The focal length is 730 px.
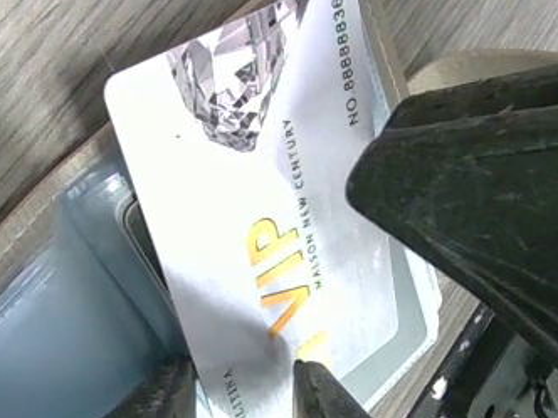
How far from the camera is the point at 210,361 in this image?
0.138m

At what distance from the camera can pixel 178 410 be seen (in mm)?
120

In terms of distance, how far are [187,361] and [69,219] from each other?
0.037 metres

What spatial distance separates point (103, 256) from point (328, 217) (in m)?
0.047

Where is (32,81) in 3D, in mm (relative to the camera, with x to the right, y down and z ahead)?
(-38, -20, 114)

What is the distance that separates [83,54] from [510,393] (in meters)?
0.192

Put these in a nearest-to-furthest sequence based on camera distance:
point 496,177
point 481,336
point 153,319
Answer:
1. point 496,177
2. point 153,319
3. point 481,336

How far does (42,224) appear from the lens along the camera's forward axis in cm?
11.8

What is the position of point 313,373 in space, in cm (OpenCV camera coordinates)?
(0.6, 2.9, 12.7)

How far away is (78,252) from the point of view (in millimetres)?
121

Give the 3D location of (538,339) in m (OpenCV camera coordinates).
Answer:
(0.042, 0.021, 0.117)

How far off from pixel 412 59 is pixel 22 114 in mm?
99

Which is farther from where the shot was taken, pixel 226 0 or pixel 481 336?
pixel 481 336

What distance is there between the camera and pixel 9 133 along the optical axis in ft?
0.370

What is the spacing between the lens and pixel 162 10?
12.7 centimetres

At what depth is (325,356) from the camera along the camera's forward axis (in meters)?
0.160

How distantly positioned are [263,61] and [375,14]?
4.5cm

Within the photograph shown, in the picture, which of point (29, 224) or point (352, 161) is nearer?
point (29, 224)

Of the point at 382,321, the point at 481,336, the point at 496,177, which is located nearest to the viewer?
the point at 496,177

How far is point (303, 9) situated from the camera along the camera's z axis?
13.0cm

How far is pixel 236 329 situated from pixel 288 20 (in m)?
0.058

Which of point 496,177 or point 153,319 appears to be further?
point 153,319

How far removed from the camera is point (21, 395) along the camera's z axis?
0.119 metres
